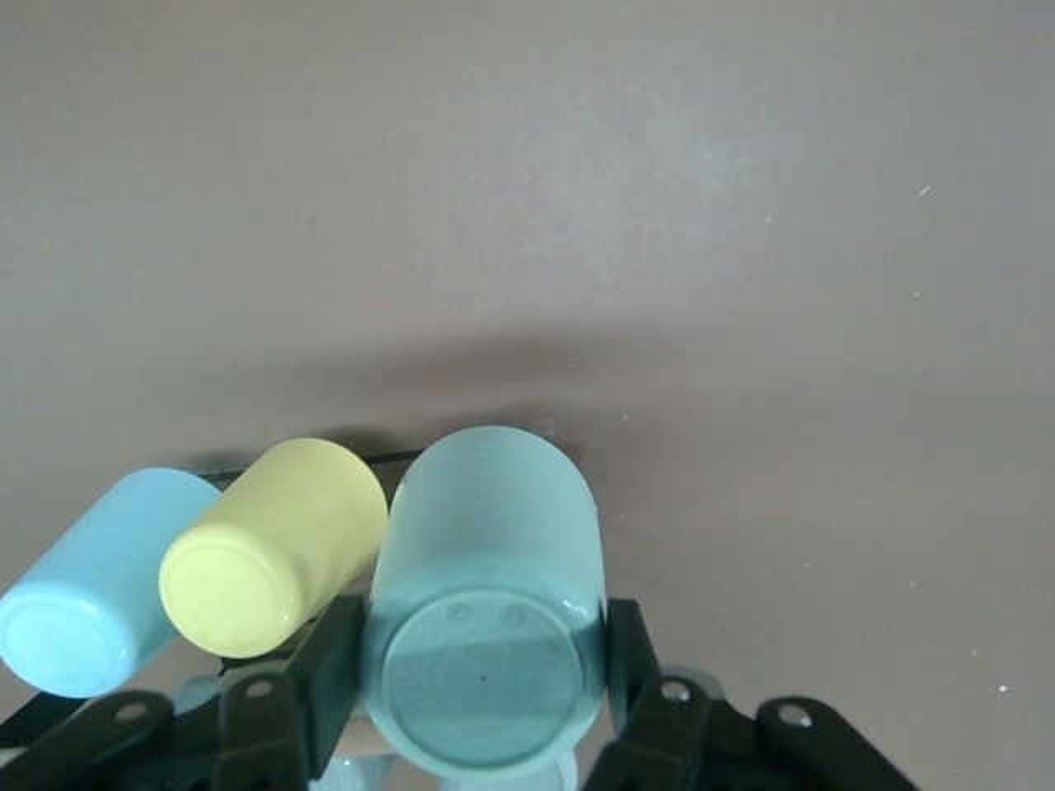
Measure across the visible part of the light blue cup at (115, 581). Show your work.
Real size ~ 6.5 cm
Opposite edges: (65, 532), (172, 638)
Size in the image = sqrt((172 - 65)**2 + (638 - 532)**2) = 151 px
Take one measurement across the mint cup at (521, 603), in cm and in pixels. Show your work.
Real size ~ 5.3 cm
Opposite edges: (369, 600), (605, 606)
Size in the image = sqrt((605 - 369)**2 + (606 - 600)**2) = 236 px
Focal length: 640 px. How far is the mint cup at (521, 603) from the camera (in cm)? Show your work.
Depth = focal length * real size / size in the image = 640 * 5.3 / 236 = 14.4 cm
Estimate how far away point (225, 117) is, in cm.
35.3
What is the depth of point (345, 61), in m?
0.345
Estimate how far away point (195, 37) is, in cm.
34.5
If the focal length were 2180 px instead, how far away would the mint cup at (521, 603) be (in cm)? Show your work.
Depth = focal length * real size / size in the image = 2180 * 5.3 / 236 = 49.0 cm
